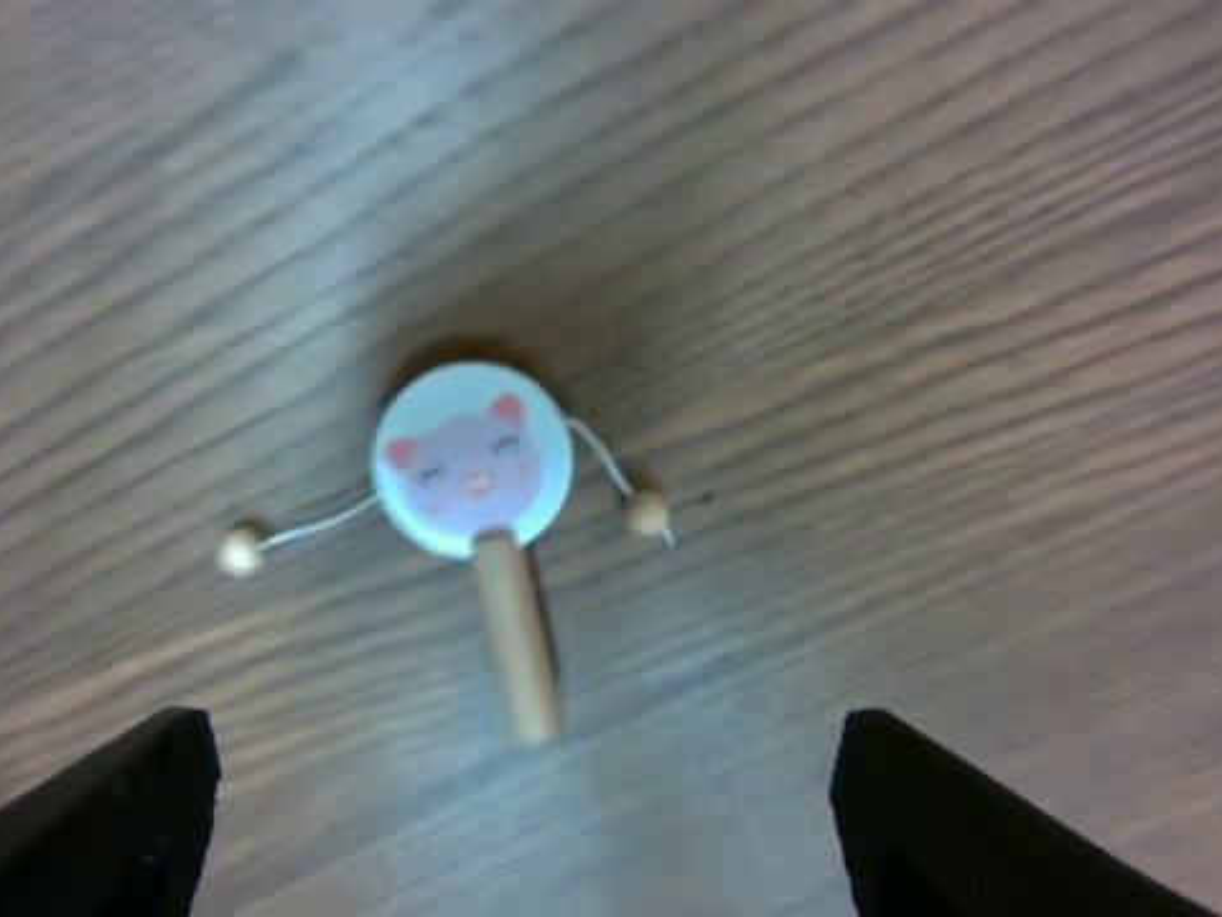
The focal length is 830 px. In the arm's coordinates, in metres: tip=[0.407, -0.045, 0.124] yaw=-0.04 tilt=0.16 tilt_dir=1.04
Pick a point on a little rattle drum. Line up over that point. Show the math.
Little rattle drum: pixel (469, 472)
Where the gripper would land: (479, 460)
Offset right in the picture: about -0.003 m
Offset up in the picture: about -0.003 m
Picture right, in the arm's axes = (cos(yaw), sin(yaw)) = (cos(-0.04), sin(-0.04)) = (0.999, -0.040)
Picture up, in the arm's axes = (-sin(yaw), cos(yaw)) = (0.040, 0.999)
Move = offset right * picture right + offset up * picture up = -0.003 * (0.999, -0.040) + (-0.003) * (0.040, 0.999) = (-0.003, -0.003) m
Target = tip + move = (0.407, -0.045) + (-0.003, -0.003) = (0.404, -0.048) m
Length of the move = sqrt((-0.003)^2 + (-0.003)^2) = 0.004 m
Lined up before moving (within 0.02 m)? 0.004 < 0.02, so yes
